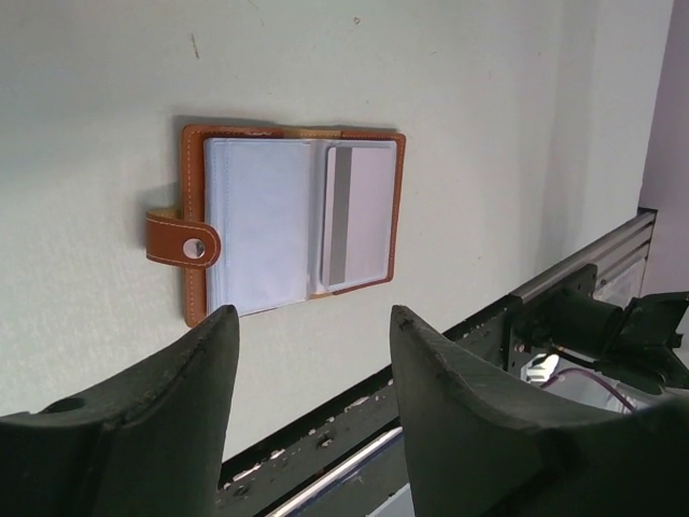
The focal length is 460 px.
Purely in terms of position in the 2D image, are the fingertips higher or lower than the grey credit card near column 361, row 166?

In the 2D image, the fingertips appear lower than the grey credit card near column 361, row 166.

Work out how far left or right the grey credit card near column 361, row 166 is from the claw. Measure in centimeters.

About 3.0 cm right.

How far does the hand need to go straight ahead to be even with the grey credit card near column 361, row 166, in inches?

5.9 in or so.

